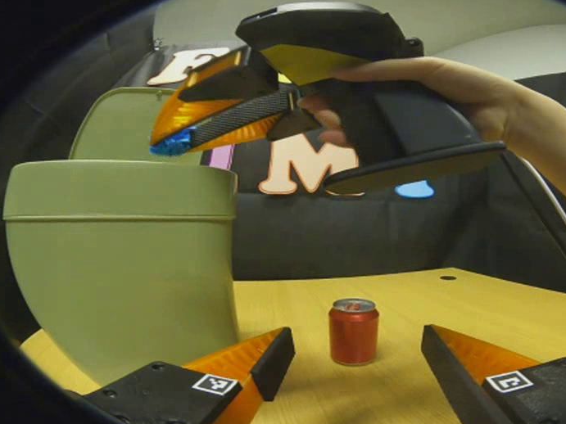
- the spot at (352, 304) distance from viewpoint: 27.2 centimetres.
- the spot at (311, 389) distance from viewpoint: 21.7 centimetres.
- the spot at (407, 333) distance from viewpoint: 33.5 centimetres.
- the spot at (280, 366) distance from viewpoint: 11.7 centimetres.
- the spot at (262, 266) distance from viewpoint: 82.2 centimetres.
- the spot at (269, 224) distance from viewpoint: 82.4 centimetres.
